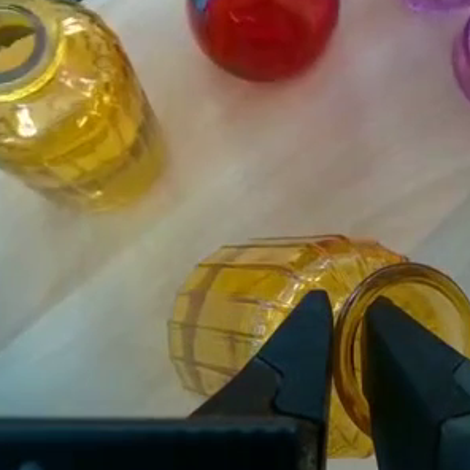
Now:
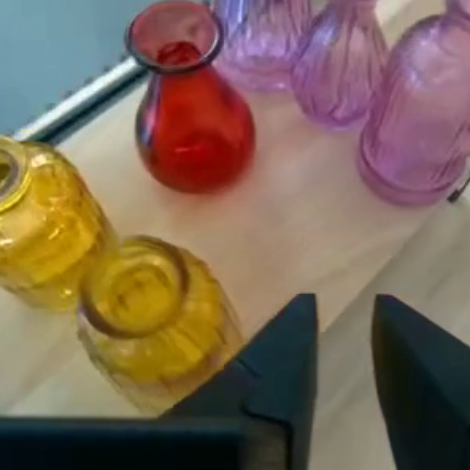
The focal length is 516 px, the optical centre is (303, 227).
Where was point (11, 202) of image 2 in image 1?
[36, 86]
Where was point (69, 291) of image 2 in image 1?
[100, 192]
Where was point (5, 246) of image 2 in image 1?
[26, 139]
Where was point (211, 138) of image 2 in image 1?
[288, 12]
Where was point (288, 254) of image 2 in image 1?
[360, 167]
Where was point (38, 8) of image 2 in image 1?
out of view
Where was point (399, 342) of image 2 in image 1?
on the gripper
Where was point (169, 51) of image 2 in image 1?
out of view
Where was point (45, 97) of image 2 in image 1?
out of view
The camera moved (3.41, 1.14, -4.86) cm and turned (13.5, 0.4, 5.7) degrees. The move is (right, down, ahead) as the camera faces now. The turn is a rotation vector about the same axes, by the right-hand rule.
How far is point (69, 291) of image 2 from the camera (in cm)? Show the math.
Match in image 1: (100, 192)
Lens distortion: small
Without the rotation = (100, 192) rotated by (-13.5, -0.4, -5.7) degrees = (96, 335)
Shift in y = 335 − 291 = 44 px
Pixels from centre = 335 − 227 = 108 px
Depth = (focal length × move down − pixels from centre × move ahead) / shift = (516 × 1.14 − 108 × (-4.86)) / 44 = (588.24 − (-524.88)) / 44 = 1113.12 / 44 = 25.3 cm
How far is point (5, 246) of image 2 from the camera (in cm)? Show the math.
Match in image 1: (26, 139)
Lens distortion: small
Without the rotation = (26, 139) rotated by (-13.5, -0.4, -5.7) degrees = (22, 289)
Shift in y = 289 − 246 = 43 px
Pixels from centre = 289 − 227 = 62 px
Depth = (focal length × move down − pixels from centre × move ahead) / shift = (516 × 1.14 − 62 × (-4.86)) / 43 = (588.24 − (-301.32)) / 43 = 889.56 / 43 = 20.7 cm
